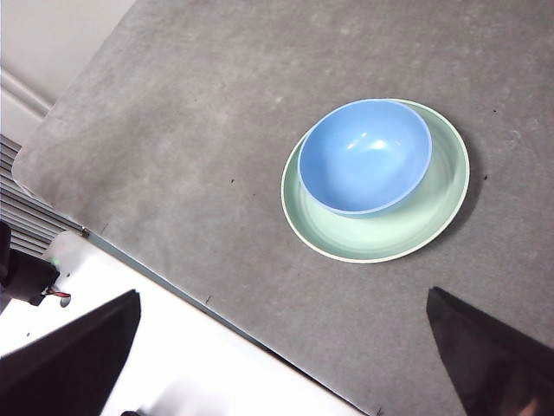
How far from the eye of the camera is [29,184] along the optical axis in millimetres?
685

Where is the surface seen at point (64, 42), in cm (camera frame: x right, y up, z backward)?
(-74.2, 55.5, -132.5)

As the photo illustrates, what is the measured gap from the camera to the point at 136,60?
72.1 centimetres

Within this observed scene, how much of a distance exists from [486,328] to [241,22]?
66.0 cm

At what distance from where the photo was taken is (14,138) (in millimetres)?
1331

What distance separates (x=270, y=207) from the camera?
48.0 cm

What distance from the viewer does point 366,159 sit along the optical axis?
0.46 m

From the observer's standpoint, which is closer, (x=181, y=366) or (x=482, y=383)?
(x=482, y=383)

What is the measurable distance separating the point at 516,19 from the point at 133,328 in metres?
0.53

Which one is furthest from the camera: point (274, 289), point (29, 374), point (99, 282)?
point (99, 282)

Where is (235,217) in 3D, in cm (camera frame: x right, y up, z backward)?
(-6.1, -1.4, -49.2)

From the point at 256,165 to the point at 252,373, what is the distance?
0.822 feet

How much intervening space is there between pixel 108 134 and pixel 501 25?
59.3 centimetres

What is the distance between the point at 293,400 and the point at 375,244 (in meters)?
0.17

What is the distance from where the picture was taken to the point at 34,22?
1229 millimetres

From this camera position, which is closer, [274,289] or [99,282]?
[274,289]

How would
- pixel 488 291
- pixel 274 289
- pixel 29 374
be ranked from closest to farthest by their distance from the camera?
pixel 29 374, pixel 488 291, pixel 274 289

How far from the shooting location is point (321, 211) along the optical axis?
0.45 metres

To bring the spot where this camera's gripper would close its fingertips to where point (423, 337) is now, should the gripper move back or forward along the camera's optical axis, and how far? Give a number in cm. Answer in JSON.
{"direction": "forward", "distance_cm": 23.5}

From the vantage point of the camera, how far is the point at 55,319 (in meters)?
0.53

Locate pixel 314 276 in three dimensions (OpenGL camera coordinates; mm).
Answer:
(33, -75, -422)

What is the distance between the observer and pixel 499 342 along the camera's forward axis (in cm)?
8.7

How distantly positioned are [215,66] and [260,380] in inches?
18.53

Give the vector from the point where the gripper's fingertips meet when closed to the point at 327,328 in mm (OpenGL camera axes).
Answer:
(43, -92, -271)

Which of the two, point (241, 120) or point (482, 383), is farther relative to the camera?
point (241, 120)

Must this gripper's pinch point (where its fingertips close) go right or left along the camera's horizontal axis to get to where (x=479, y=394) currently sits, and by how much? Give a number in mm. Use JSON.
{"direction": "right", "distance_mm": 47}

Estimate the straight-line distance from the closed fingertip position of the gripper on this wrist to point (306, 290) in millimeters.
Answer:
302
